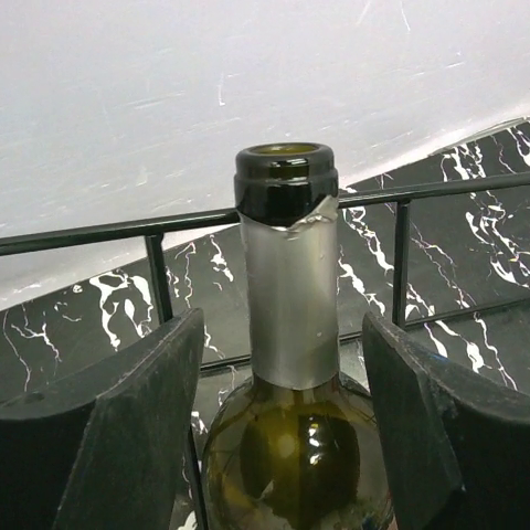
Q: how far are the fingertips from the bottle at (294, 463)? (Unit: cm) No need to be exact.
5 cm
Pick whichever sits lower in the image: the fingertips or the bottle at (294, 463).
the bottle at (294, 463)
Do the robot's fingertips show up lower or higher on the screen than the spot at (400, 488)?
higher
